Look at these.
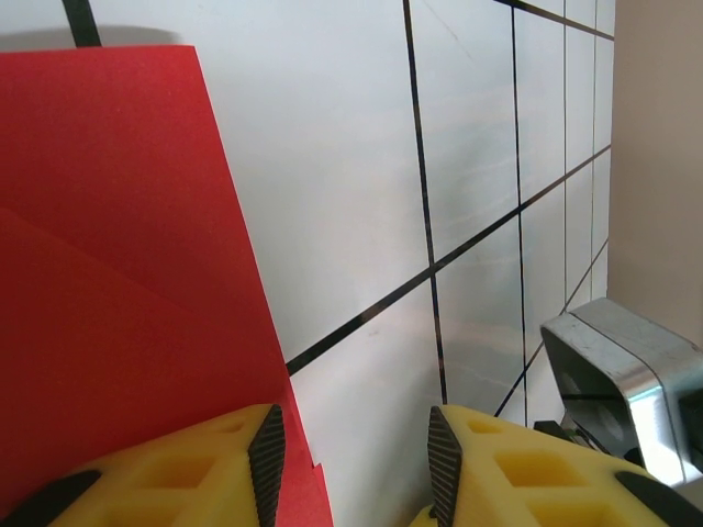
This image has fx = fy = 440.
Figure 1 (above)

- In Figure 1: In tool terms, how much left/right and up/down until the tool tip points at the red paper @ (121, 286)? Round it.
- Left: 0.04 m; up: 0.04 m.
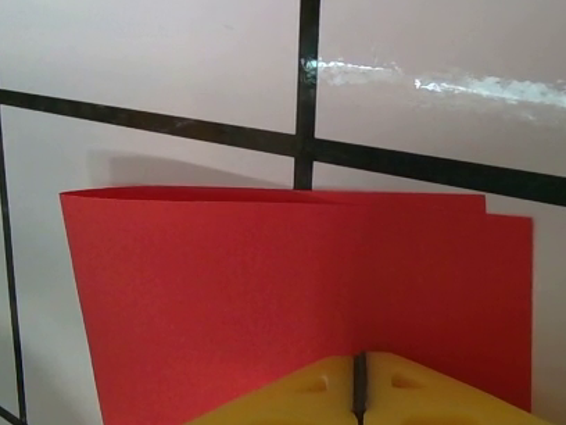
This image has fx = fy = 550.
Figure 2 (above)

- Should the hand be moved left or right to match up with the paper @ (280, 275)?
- Left.
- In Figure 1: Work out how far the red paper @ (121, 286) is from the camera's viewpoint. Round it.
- 0.07 m.
